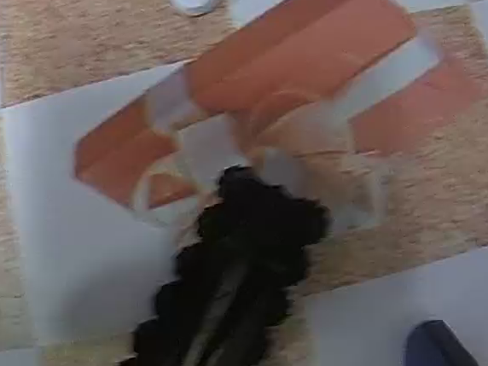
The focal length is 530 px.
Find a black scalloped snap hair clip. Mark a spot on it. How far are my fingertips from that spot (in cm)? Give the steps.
Where the fingertips would meet: pixel (188, 309), depth ≈ 13.1 cm
Black scalloped snap hair clip: pixel (223, 299), depth ≈ 11.5 cm
Ahead = object depth − fingertip depth = 11.5 − 13.1 = -1.6 cm
Right of the fingertips ≈ 0.8 cm
Down from the fingertips ≈ -0.6 cm
Distance = √(ahead² + right² + down²) = √((-1.6)² + 0.8² + (-0.6)²) = 1.9 cm
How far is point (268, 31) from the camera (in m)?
0.133
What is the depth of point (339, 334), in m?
0.116
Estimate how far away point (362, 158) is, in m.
0.124
